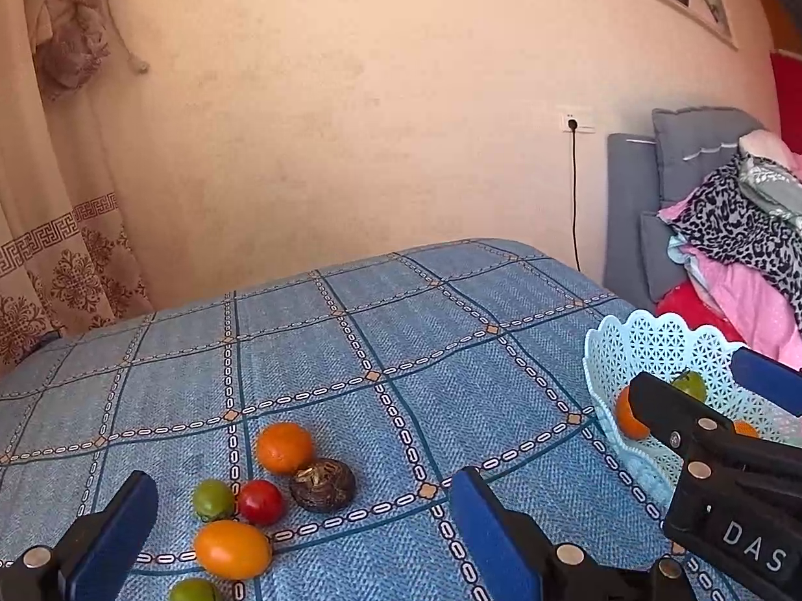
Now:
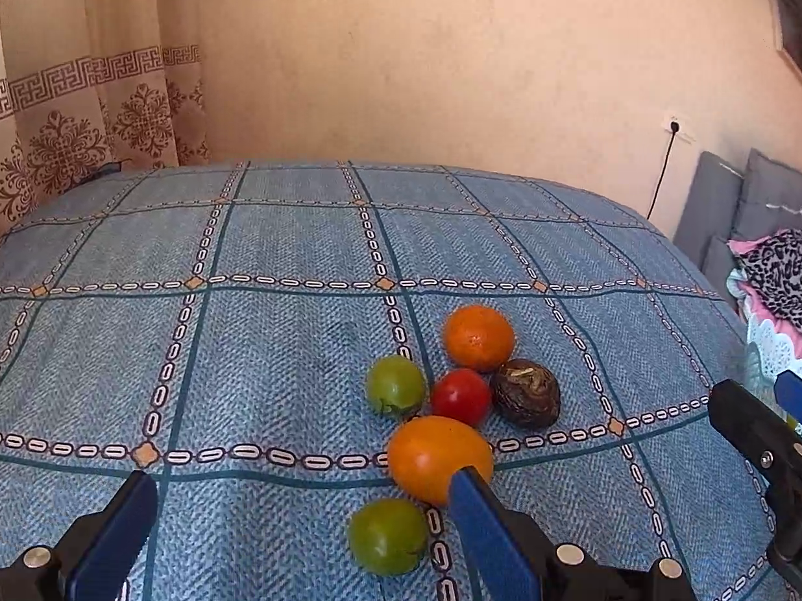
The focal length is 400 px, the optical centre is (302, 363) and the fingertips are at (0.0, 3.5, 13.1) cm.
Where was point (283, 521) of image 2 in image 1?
[142, 597]
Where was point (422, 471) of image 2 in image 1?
[211, 559]
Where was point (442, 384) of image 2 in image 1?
[242, 493]
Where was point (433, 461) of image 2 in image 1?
[222, 552]
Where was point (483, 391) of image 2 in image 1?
[273, 493]
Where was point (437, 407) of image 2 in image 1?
[241, 511]
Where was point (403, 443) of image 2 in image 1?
[200, 542]
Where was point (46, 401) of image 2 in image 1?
[14, 537]
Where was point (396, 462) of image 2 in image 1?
[197, 554]
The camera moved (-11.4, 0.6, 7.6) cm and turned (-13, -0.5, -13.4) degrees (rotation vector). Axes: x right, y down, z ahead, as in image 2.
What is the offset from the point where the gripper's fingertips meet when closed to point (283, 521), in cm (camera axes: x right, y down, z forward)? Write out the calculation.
Match in image 1: (142, 597)
Lens distortion: too large to triangulate
Depth by eye ≈ 15.0 cm
Right of the camera ≈ -0.8 cm
Down from the camera ≈ 6.3 cm
From the fingertips = (right, down, depth) − fingertips = (-0.8, 6.3, 15.0) − (0.0, 3.5, 13.1) = (-0.8, 2.8, 1.9) cm
If I closed now, would that point be between the fingertips? no
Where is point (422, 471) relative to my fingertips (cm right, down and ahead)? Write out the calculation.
Match in image 1: (211, 559)
Lens distortion: too large to triangulate
Depth by eye ≈ 14.2 cm
Right of the camera ≈ 4.5 cm
Down from the camera ≈ 4.1 cm
From the fingertips = (right, down, depth) − fingertips = (4.5, 4.1, 14.2) − (0.0, 3.5, 13.1) = (4.5, 0.6, 1.1) cm
If I closed now, would that point be between the fingertips? maybe
